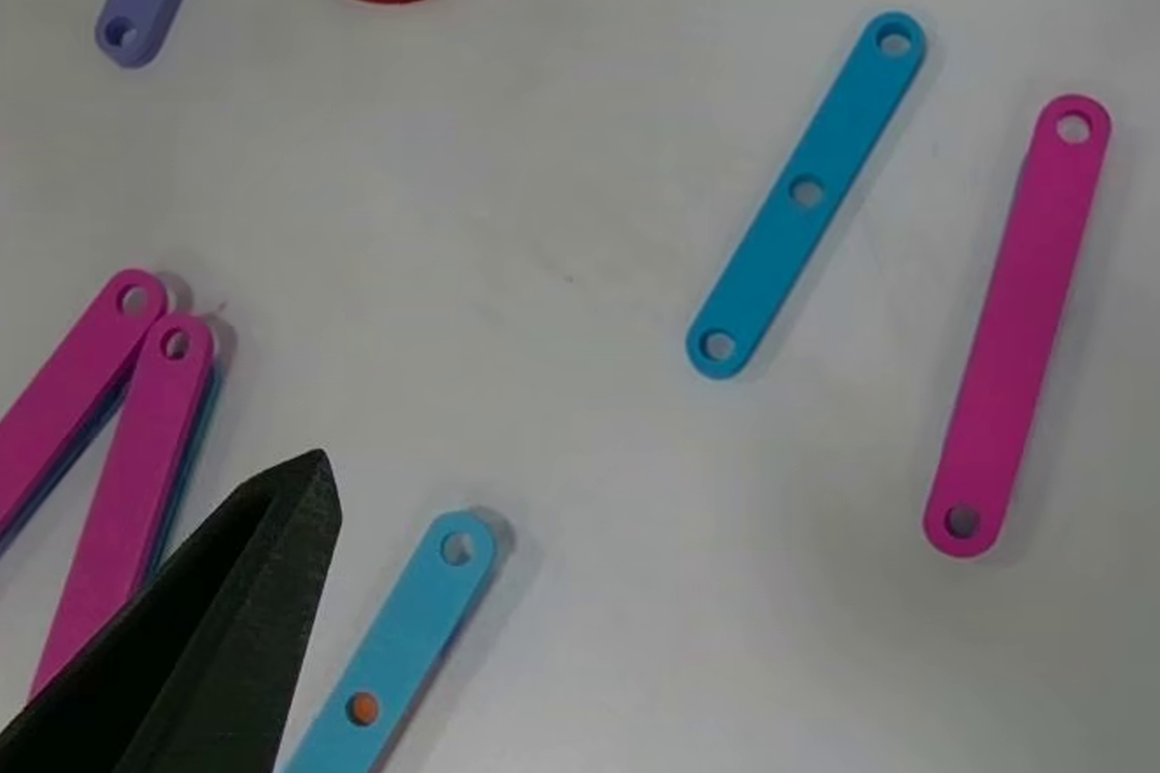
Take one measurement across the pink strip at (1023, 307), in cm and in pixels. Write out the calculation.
Real size ≈ 13.3 cm
Endpoints: (954, 556), (1082, 97)
Size in the image = √((1082 - 954)² + (556 - 97)²) = 477 px
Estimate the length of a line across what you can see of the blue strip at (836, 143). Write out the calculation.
Real size ≈ 12.1 cm
Endpoints: (702, 374), (911, 17)
Size in the image = √((911 - 702)² + (374 - 17)²) = 414 px
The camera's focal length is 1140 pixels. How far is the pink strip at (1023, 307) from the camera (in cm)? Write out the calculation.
Distance = focal length · real size / size in the image = 1140 · 13.3 / 477 = 31.8 cm
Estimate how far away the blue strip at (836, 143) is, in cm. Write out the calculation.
Distance = focal length · real size / size in the image = 1140 · 12.1 / 414 = 33.3 cm
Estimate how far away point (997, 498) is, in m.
0.300
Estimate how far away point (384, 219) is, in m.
0.340
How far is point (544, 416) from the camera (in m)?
0.326
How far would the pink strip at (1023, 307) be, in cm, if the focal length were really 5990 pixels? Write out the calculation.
Distance = focal length · real size / size in the image = 5990 · 13.3 / 477 = 167.0 cm
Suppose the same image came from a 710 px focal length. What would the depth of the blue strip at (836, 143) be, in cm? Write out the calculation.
Distance = focal length · real size / size in the image = 710 · 12.1 / 414 = 20.8 cm
